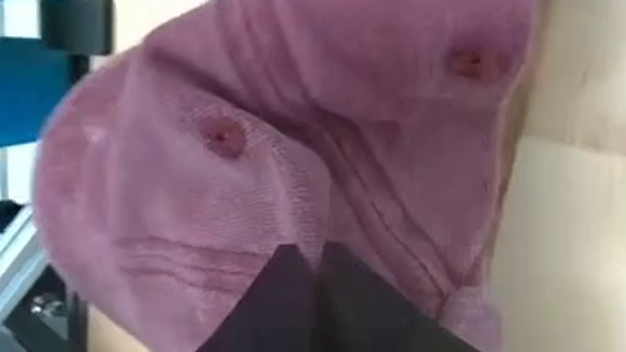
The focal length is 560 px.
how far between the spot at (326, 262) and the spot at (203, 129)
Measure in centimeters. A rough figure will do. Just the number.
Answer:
4
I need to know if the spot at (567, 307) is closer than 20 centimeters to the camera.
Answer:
Yep.
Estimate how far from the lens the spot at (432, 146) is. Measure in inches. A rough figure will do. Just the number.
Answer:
5
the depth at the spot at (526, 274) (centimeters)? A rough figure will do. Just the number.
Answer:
16
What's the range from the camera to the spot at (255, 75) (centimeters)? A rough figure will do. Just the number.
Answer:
12
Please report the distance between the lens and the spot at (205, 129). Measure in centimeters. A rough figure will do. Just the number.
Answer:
12
